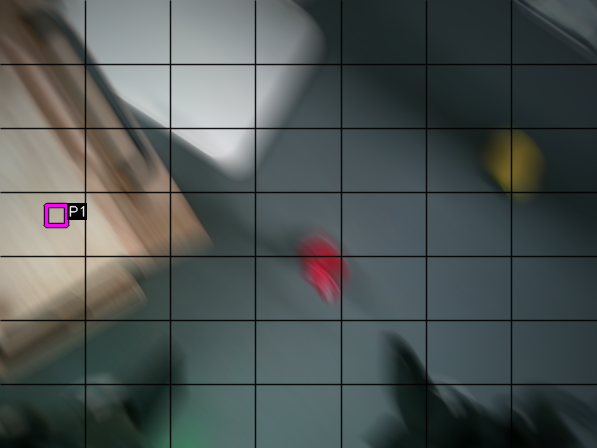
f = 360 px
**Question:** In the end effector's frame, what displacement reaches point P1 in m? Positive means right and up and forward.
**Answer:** -0.269, 0.032, 0.251

